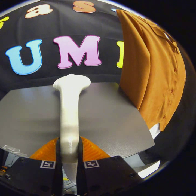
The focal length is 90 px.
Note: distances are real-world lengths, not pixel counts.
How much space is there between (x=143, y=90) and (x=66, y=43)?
618 mm

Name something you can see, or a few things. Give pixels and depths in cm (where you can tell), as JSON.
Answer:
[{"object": "garment steamer", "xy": [69, 109], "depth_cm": 16.2}, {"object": "rust-orange buttoned shirt", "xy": [150, 71]}]

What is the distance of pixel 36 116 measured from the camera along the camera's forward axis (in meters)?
0.19

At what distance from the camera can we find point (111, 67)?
772mm

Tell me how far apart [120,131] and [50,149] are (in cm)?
15.9

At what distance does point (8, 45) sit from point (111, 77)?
96.9 cm

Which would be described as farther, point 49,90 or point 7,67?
point 7,67

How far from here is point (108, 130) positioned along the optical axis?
7.67 inches

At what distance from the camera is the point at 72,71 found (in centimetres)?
67.2

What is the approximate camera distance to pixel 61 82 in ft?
0.75

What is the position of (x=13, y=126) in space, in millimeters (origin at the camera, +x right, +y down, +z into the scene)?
(-215, 88, 145)

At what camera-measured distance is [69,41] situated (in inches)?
20.32

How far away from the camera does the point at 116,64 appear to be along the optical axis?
76.9 centimetres

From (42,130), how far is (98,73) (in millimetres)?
707

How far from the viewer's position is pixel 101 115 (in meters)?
0.23

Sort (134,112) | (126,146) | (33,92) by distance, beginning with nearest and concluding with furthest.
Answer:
1. (126,146)
2. (134,112)
3. (33,92)

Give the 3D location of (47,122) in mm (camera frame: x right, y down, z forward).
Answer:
(-122, 71, 185)

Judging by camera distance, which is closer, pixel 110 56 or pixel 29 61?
pixel 29 61
